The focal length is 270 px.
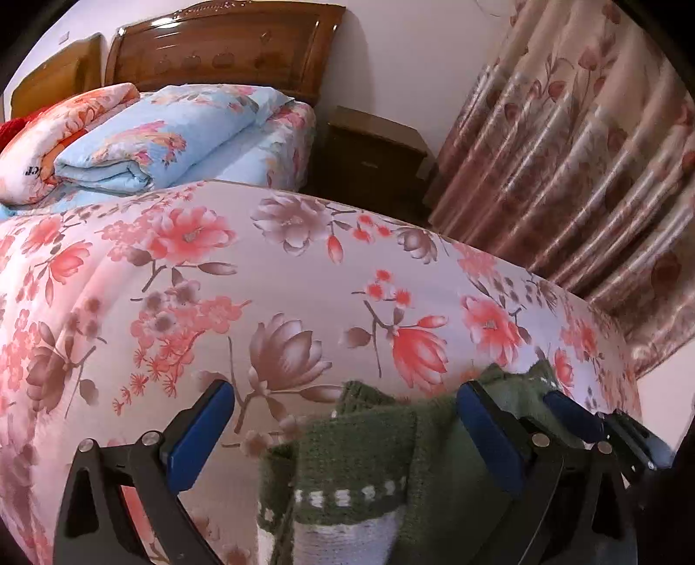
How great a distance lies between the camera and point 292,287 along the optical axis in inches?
7.57

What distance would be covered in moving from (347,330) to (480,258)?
0.19 meters

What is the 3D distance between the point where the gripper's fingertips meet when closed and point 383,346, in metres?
0.06

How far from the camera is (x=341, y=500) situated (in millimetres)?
65

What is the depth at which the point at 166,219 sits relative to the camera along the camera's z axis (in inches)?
7.64

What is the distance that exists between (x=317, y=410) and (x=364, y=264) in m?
0.12

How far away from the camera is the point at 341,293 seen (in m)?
0.20

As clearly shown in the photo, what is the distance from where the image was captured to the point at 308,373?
0.526 feet

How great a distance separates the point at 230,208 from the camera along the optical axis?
0.22m

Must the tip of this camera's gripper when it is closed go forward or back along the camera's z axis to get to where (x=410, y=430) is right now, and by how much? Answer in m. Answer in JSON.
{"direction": "back", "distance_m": 0.042}

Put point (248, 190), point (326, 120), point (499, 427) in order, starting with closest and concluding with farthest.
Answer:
point (499, 427) < point (248, 190) < point (326, 120)

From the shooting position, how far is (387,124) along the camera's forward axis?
115.1 cm

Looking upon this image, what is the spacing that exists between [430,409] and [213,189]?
0.27 m

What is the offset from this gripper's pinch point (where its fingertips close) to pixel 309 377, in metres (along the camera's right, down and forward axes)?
(-0.022, 0.011, 0.028)

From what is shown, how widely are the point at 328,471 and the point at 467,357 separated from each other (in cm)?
16.3

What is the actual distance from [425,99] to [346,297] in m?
1.45

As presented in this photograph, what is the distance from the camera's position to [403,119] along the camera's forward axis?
1.20 m

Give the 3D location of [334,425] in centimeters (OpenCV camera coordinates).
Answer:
(-0.4, 4.1, 8.3)

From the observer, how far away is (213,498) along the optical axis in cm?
10.3

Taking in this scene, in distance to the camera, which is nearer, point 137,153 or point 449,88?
point 137,153

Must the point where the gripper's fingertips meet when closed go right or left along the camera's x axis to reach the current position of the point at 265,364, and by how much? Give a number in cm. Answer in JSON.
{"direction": "left", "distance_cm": 4.8}

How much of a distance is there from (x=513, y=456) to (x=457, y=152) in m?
1.33

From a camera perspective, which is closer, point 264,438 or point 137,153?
point 264,438

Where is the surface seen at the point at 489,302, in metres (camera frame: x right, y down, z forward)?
(0.145, 0.000, 0.242)

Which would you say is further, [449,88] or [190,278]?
[449,88]

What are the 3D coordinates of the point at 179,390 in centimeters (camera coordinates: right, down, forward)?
(-9.9, 5.2, 13.1)

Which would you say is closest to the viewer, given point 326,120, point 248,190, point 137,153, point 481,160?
point 248,190
